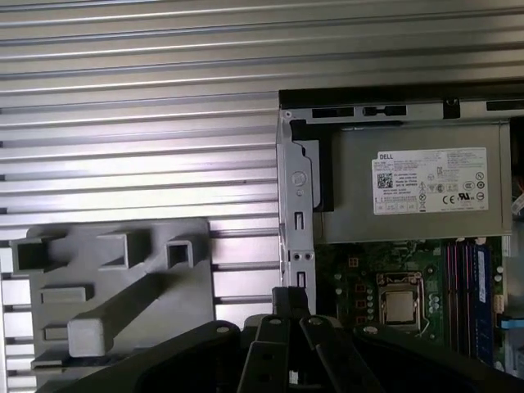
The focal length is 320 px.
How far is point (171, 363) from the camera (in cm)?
8.8
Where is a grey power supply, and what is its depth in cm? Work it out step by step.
Location: (410, 188)
Endpoints: (412, 124), (417, 237)
Apparent span = √((417 - 412)² + (237 - 124)²) = 113 px
Physical span ≈ 7.7 cm
Depth = focal length · physical span / apparent span = 320 · 7.7 / 113 = 21.8 cm
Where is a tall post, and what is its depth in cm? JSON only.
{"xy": [106, 327], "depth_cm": 24.6}
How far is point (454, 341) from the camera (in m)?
0.359
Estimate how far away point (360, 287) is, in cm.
36.1
